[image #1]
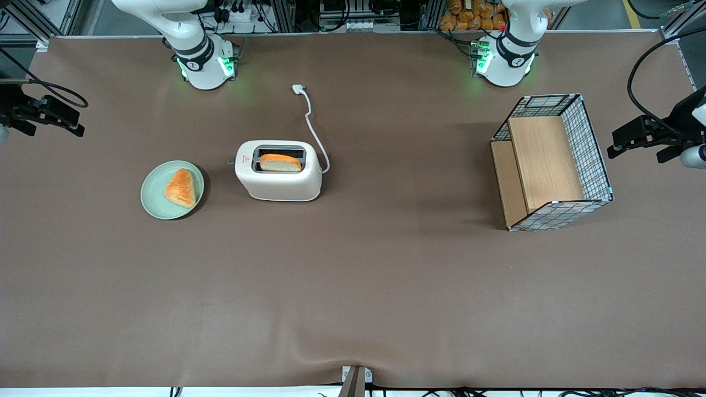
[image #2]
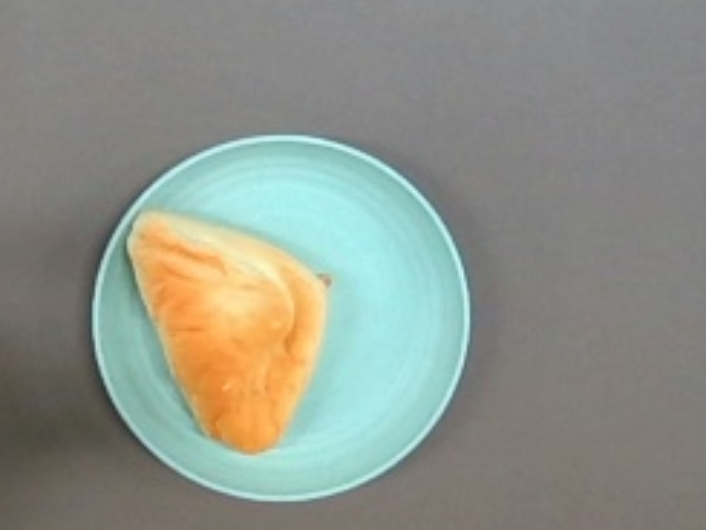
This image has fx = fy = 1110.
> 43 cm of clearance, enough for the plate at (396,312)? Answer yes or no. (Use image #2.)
yes
